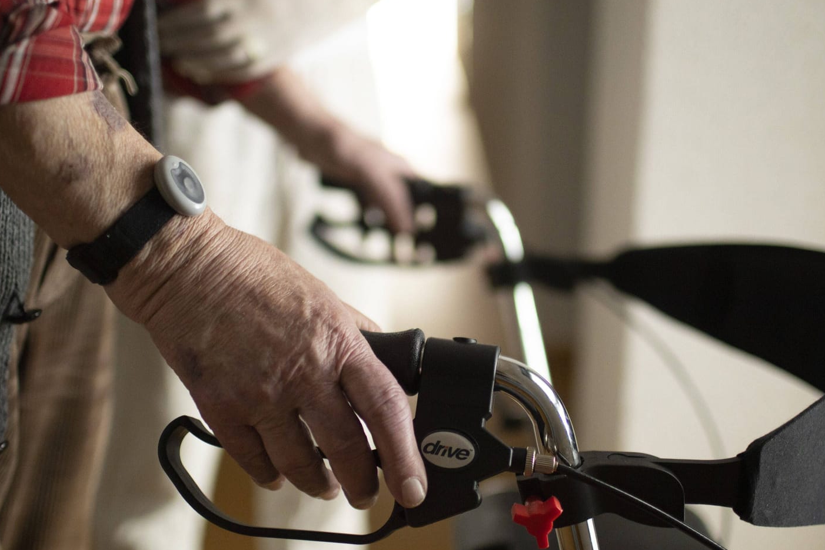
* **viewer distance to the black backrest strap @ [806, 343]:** 717 millimeters
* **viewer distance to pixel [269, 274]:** 531 millimeters
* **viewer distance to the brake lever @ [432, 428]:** 512 millimeters
